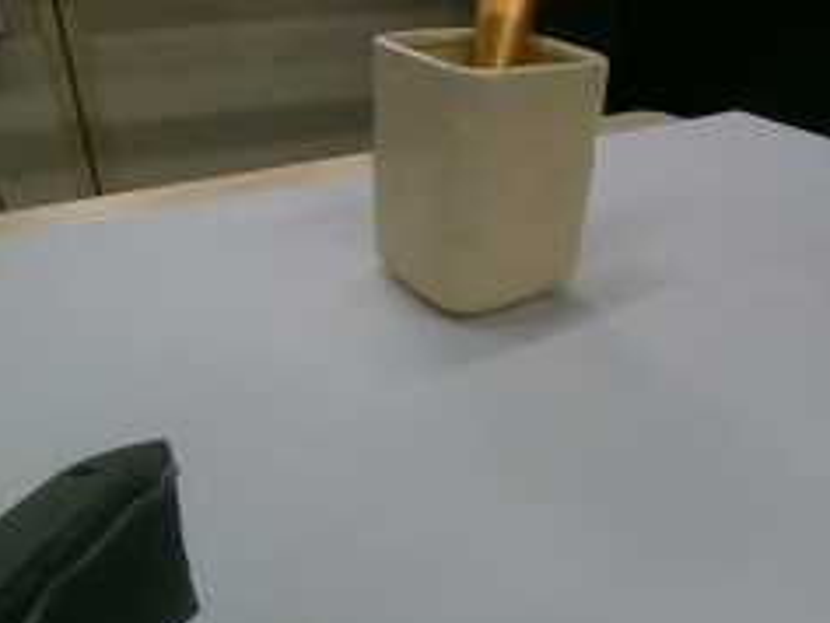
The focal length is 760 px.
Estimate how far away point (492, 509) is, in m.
0.249
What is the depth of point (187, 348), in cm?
31.9
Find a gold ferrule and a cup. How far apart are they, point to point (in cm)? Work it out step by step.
Gold ferrule: at (502, 40), depth ≈ 33.7 cm
Cup: at (485, 131), depth ≈ 29.5 cm
Offset in the image plane ≈ 5.7 cm
Depth offset = 33.7 − 29.5 = 4.2 cm
Distance = √(offset in the image plane² + depth offset²) = √(5.7² + 4.2²) = 7.1 cm
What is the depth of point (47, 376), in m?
0.296
